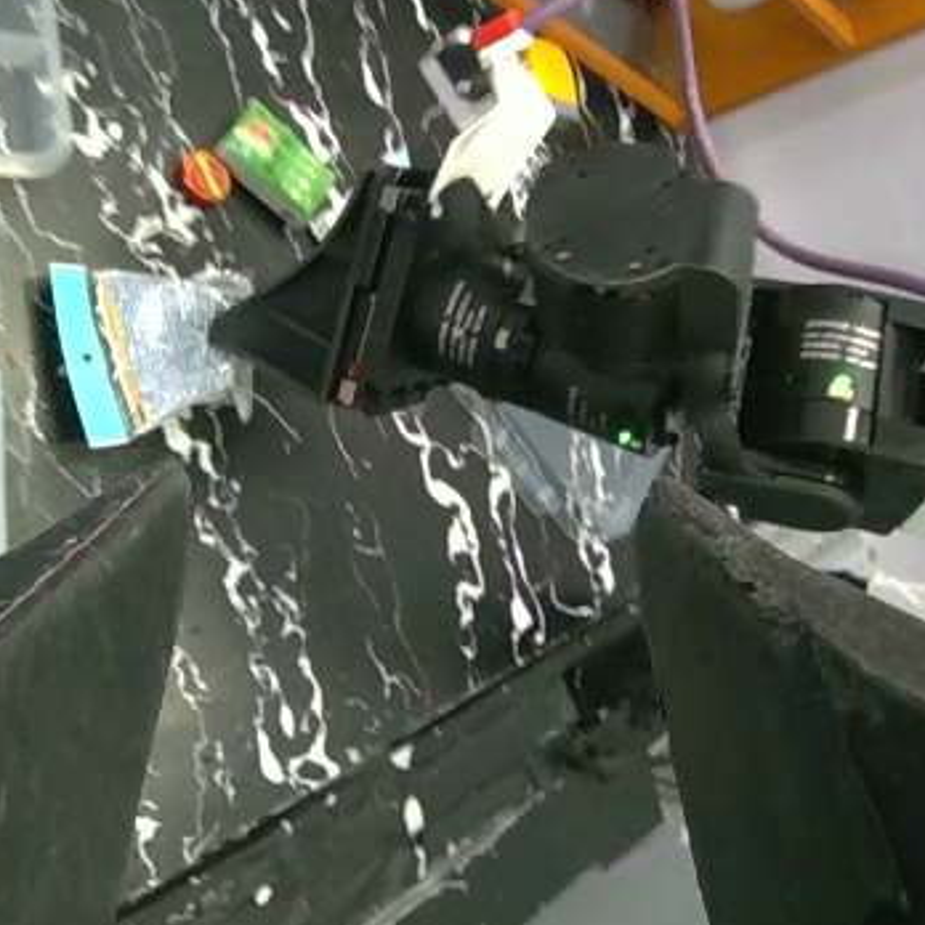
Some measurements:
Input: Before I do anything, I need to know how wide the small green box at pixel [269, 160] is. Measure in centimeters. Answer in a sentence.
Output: The physical width of the small green box at pixel [269, 160] comes out to 3.7 centimeters.
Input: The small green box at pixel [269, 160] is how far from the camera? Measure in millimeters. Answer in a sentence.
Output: The range from the camera to the small green box at pixel [269, 160] is 510 millimeters.
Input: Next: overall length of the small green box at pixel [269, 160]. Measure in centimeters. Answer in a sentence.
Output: The overall length of the small green box at pixel [269, 160] works out to 5.9 centimeters.
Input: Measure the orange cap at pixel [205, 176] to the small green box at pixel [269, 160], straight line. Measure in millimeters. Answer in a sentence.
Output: The estimated distance from the small green box at pixel [269, 160] to the orange cap at pixel [205, 176] is 32 millimeters.
